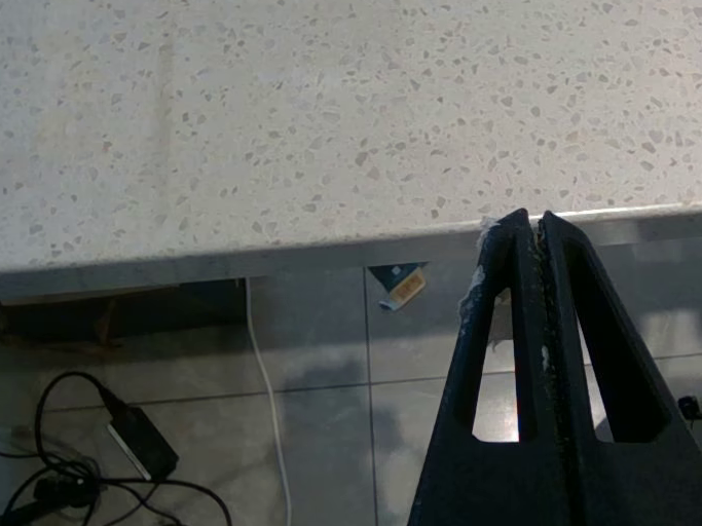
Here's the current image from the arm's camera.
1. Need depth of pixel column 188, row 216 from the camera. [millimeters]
Approx. 256 mm.
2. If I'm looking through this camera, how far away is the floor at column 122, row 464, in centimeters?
Approx. 112.6 cm.
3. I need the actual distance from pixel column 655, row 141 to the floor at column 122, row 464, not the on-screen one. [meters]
Approx. 1.072 m.
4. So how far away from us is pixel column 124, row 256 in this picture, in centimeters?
Approx. 25.7 cm.
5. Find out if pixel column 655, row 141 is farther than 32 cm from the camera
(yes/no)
No.
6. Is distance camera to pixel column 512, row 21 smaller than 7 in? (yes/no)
No.
